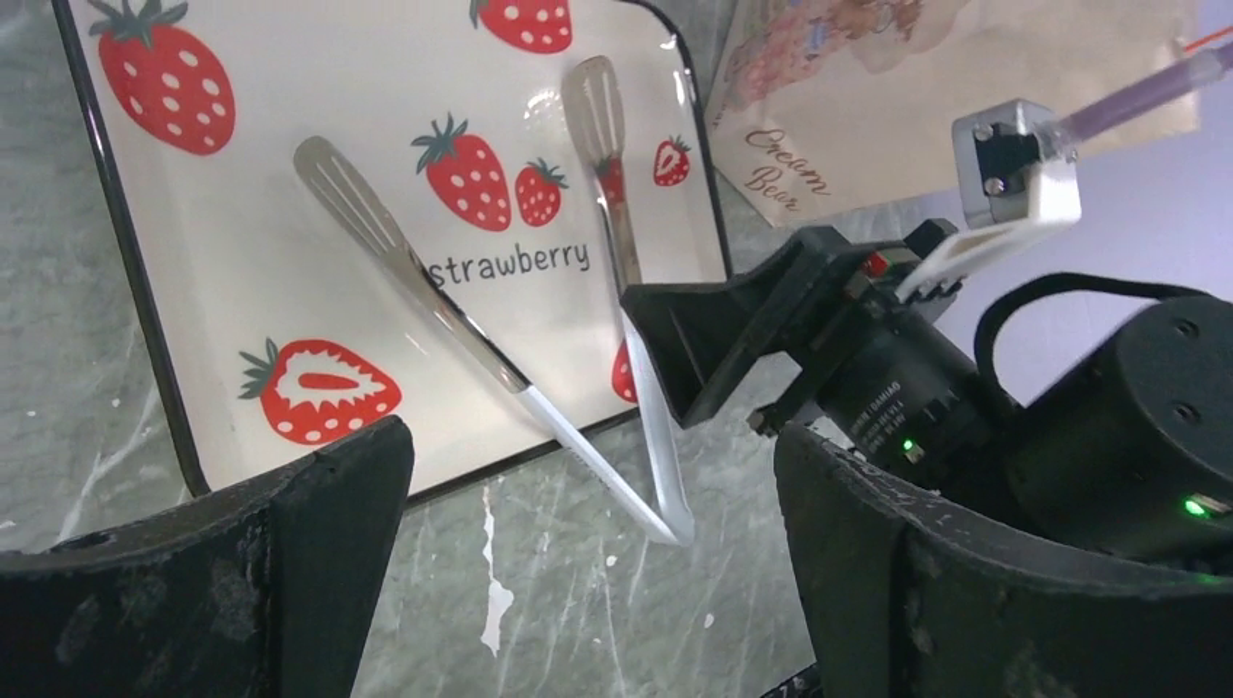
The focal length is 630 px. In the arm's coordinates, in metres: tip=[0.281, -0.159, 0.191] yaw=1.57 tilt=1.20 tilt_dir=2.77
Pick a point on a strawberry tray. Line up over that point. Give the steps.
Strawberry tray: pixel (297, 352)
Spot straight below the gripper: (327, 438)
Error right in the picture ~ -0.017 m
Error up in the picture ~ 0.036 m
Picture right, in the arm's axes = (cos(yaw), sin(yaw)) = (cos(1.57), sin(1.57)) = (0.001, 1.000)
Picture up, in the arm's axes = (-sin(yaw), cos(yaw)) = (-1.000, 0.001)
Move = error right * picture right + error up * picture up = -0.017 * (0.001, 1.000) + 0.036 * (-1.000, 0.001) = (-0.036, -0.017) m
Target = tip + move = (0.281, -0.159) + (-0.036, -0.017) = (0.245, -0.176) m
Distance to move = sqrt((-0.036)**2 + (-0.017)**2) = 0.040 m
Lined up before moving (within 0.02 m)? 0.040 >= 0.02, so no
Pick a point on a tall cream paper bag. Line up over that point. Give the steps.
Tall cream paper bag: pixel (849, 80)
Spot straight below the gripper: (327, 438)
Error right in the picture ~ 0.246 m
Error up in the picture ~ 0.222 m
Picture right, in the arm's axes = (cos(yaw), sin(yaw)) = (cos(1.57), sin(1.57)) = (0.001, 1.000)
Picture up, in the arm's axes = (-sin(yaw), cos(yaw)) = (-1.000, 0.001)
Move = error right * picture right + error up * picture up = 0.246 * (0.001, 1.000) + 0.222 * (-1.000, 0.001) = (-0.222, 0.246) m
Target = tip + move = (0.281, -0.159) + (-0.222, 0.246) = (0.059, 0.087) m
Distance to move = sqrt((-0.222)**2 + 0.246**2) = 0.331 m
Lined up before moving (within 0.02 m)? 0.331 >= 0.02, so no
